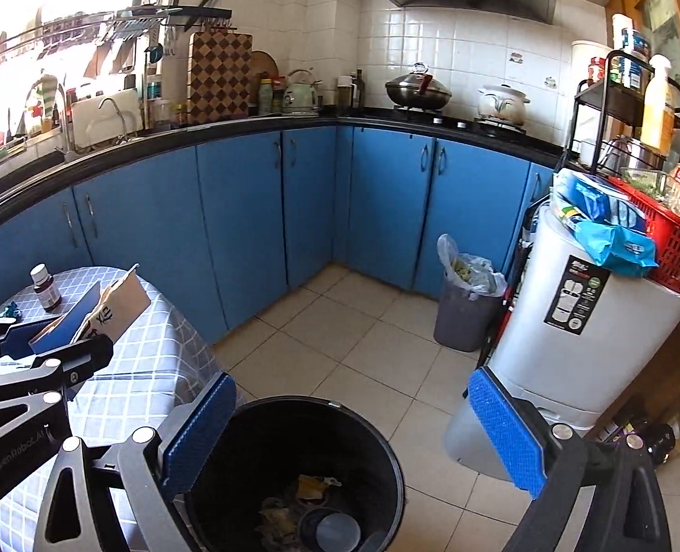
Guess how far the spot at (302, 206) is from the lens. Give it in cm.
The camera is 123.7cm from the spot at (302, 206).
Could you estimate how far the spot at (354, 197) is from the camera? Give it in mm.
1355mm, roughly.
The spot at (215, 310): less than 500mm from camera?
No.
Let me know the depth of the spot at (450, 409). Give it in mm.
Somewhere near 874mm.
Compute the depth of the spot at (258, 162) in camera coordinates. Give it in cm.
It's about 95.0cm away.
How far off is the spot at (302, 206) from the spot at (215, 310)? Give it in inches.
About 22.0in apart.
